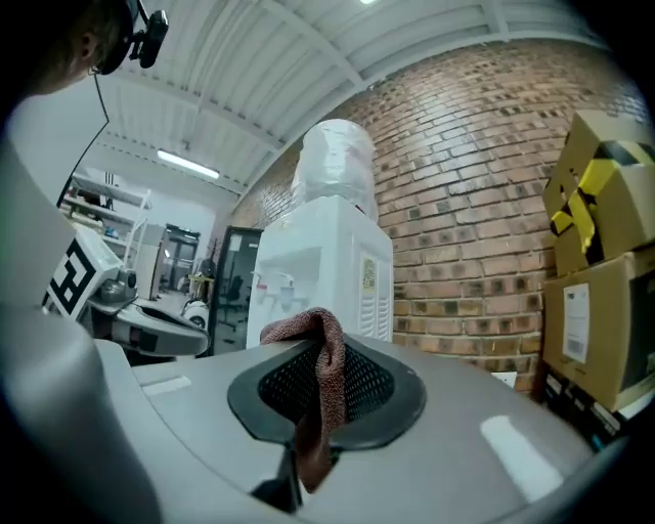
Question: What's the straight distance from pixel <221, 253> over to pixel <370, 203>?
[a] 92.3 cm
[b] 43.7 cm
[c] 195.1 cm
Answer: a

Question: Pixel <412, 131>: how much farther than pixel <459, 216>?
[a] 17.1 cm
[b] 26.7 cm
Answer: a

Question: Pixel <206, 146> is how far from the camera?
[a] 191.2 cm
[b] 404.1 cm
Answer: a

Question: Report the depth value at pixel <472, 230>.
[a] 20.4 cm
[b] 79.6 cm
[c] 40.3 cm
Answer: c

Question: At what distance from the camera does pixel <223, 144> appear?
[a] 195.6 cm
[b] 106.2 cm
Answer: a

